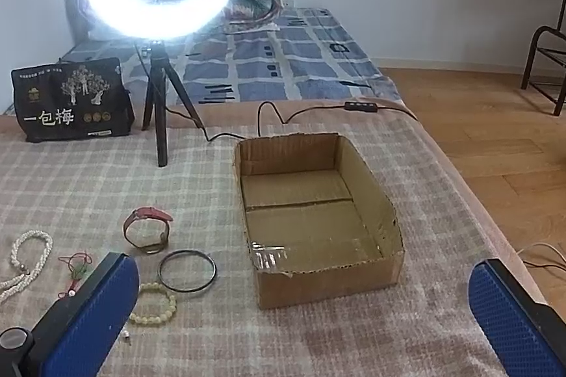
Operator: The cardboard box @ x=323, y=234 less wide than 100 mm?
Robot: No
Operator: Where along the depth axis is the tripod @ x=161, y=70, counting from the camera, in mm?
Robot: Approximately 638 mm
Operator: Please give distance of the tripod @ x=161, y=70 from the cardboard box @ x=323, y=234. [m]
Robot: Approximately 0.377 m
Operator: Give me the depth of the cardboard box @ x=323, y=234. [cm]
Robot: Approximately 51.2 cm
